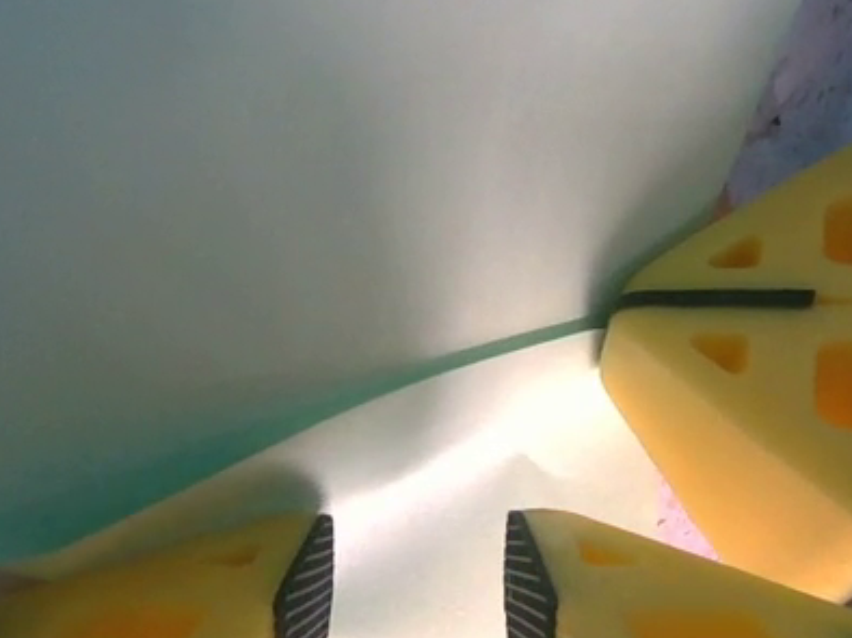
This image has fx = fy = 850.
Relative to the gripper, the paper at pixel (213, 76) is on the left.
